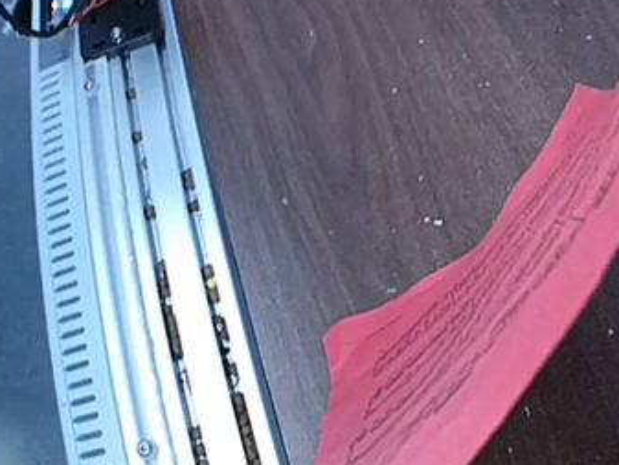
A string stretched from the surface at (276,304) to the surface at (147,442) would measure 11.1 cm.
From the lens, the surface at (276,304) is about 36.7 cm away.
Relative to the camera, the surface at (302,228) sits at a depth of 38.4 cm.
